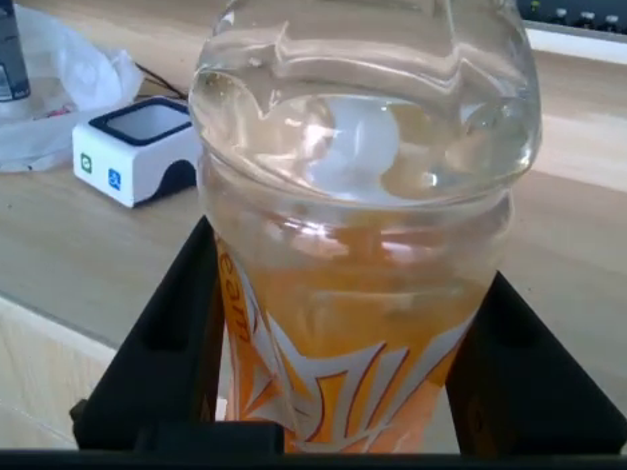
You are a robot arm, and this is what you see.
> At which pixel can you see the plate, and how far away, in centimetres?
I can't tell, because I don't see any plate.
> What is the distance between the camera and the surface at (86, 88)? (in centimetres)
57.6 cm
> Point to the table, then give the depth in centimetres.
(616, 194), 54.3 cm
